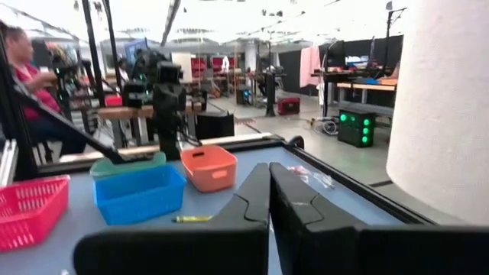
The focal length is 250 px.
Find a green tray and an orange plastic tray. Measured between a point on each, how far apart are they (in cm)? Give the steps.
Green tray: pixel (99, 169), depth ≈ 56.1 cm
Orange plastic tray: pixel (212, 168), depth ≈ 51.8 cm
Difference in the image plane ≈ 26.3 cm
Depth difference = 56.1 - 51.8 = 4.3 cm
Distance = √(difference in the image plane² + depth difference²) = √(26.3² + 4.3²) = 26.6 cm
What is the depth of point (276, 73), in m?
4.668
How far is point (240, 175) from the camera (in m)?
0.613
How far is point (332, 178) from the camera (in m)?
0.576
